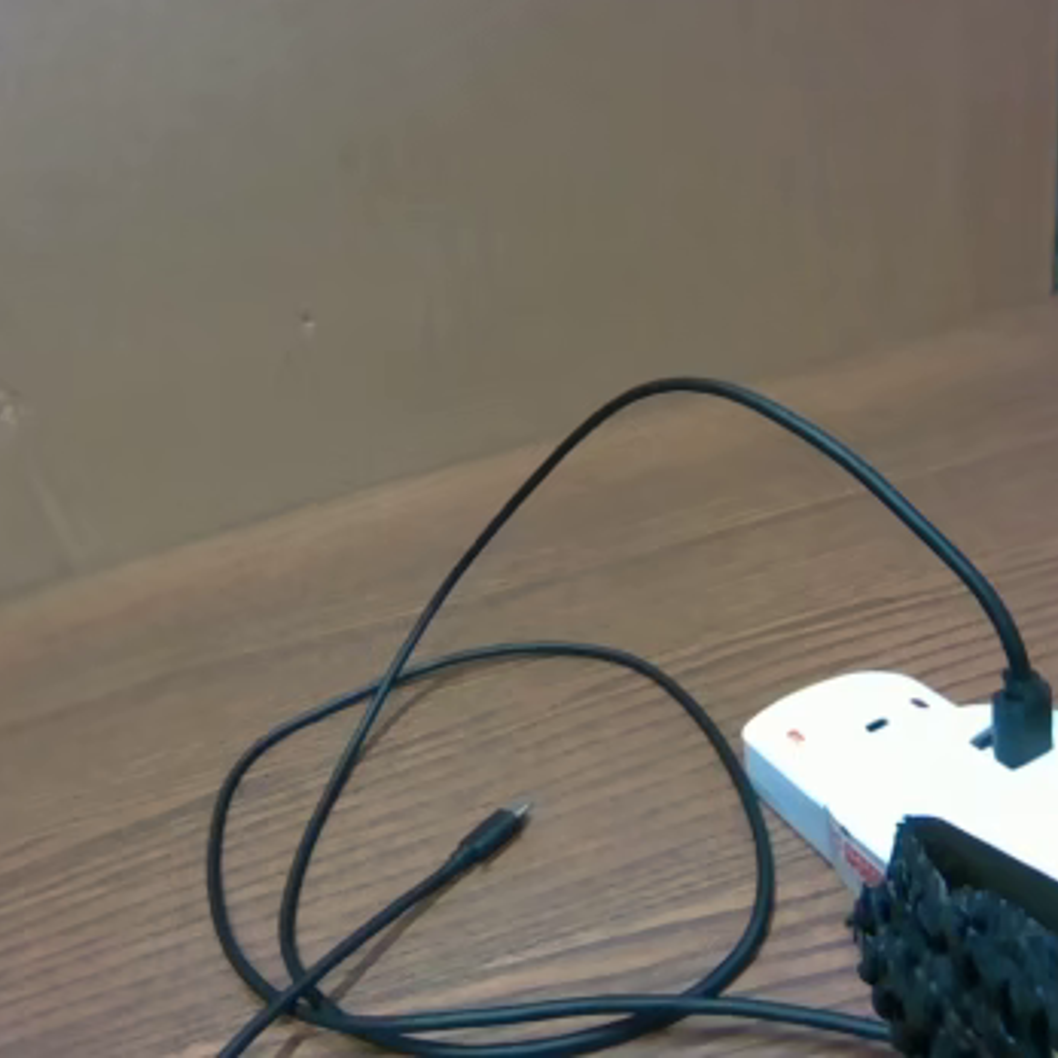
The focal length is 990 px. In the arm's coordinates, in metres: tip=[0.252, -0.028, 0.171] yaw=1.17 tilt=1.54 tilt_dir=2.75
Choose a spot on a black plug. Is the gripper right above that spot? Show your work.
Black plug: at (1019, 705)
Where the gripper would land: below the image
Offset right in the image: about 0.132 m
Offset up in the image: about 0.139 m
Image right, in the arm's axes = (cos(yaw), sin(yaw)) = (cos(1.17), sin(1.17)) = (0.390, 0.921)
Image up, in the arm's axes = (-sin(yaw), cos(yaw)) = (-0.921, 0.390)
Move = offset right * image right + offset up * image up = 0.132 * (0.390, 0.921) + 0.139 * (-0.921, 0.390) = (-0.077, 0.176) m
Target = tip + move = (0.252, -0.028) + (-0.077, 0.176) = (0.175, 0.148) m
Length of the move = sqrt((-0.077)^2 + 0.176^2) = 0.192 m
Lined up (within 0.02 m)? 0.192 >= 0.02, so no
